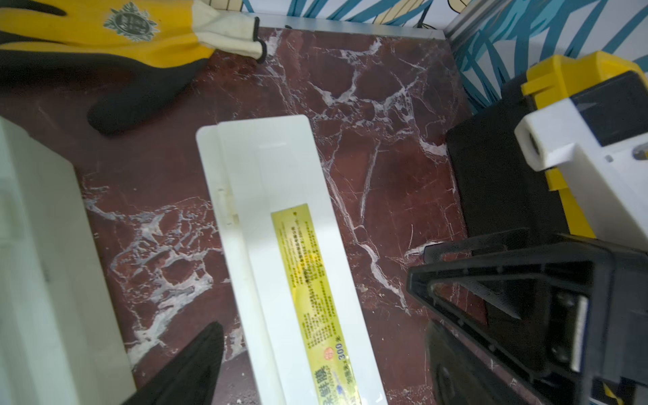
The distance between the camera and the spot at pixel x=389, y=255 comes out to 31.3 centimeters.
The distance between the camera and the spot at pixel x=464, y=385 comes out to 7.1 centimeters.
The distance between the camera and the spot at pixel x=518, y=367 comes out to 10.6 centimeters.
The distance between the camera and the spot at pixel x=448, y=188 comes out to 37.8 centimeters.
